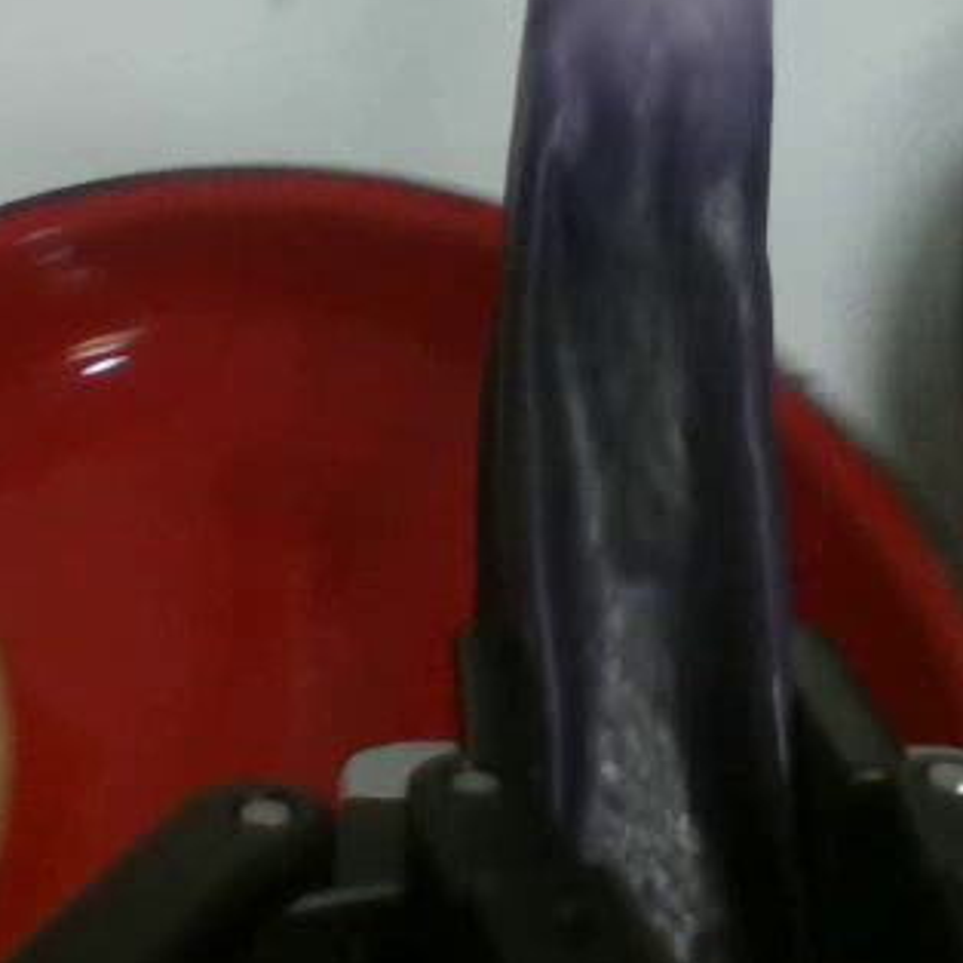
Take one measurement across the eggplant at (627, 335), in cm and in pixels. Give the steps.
Actual span ≈ 2.5 cm
Opposite edges: (494, 341), (770, 329)
Apparent span = sqrt((770 - 494)^2 + (341 - 329)^2) = 276 px
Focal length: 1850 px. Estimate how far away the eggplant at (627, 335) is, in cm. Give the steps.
Distance from the camera = focal length * actual span / apparent span = 1850 * 2.5 / 276 = 16.8 cm
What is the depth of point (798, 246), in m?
0.327
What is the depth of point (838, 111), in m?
0.336
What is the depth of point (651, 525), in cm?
15.9
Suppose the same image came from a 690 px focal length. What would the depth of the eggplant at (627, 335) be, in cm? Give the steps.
Distance from the camera = focal length * actual span / apparent span = 690 * 2.5 / 276 = 6.2 cm
